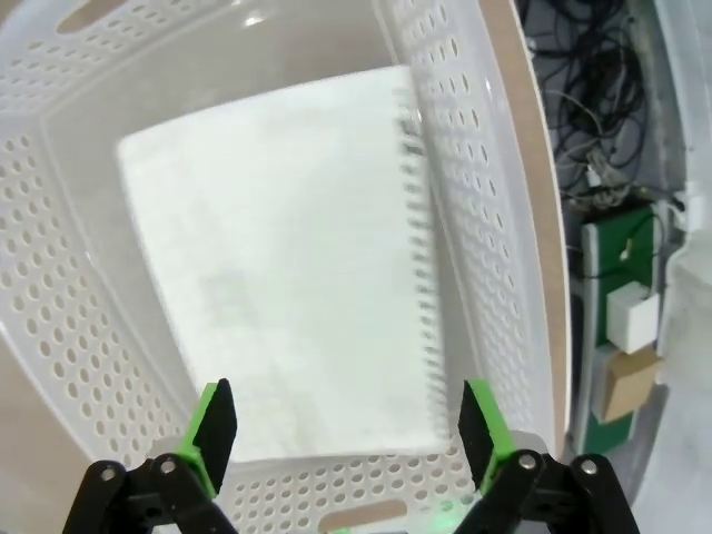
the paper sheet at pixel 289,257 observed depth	19.8 cm
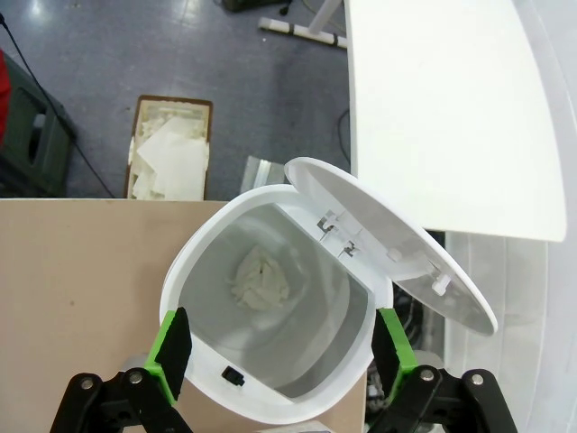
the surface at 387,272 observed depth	18.7 cm
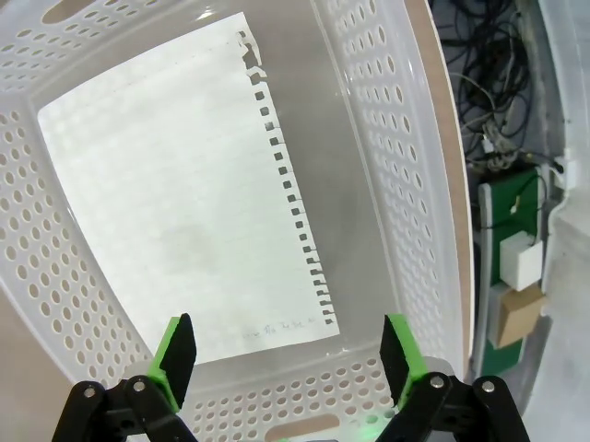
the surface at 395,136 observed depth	13.9 cm
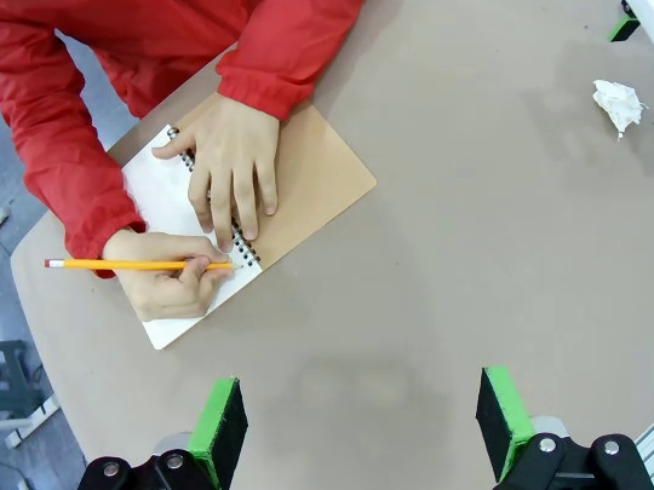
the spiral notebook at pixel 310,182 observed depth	42.0 cm
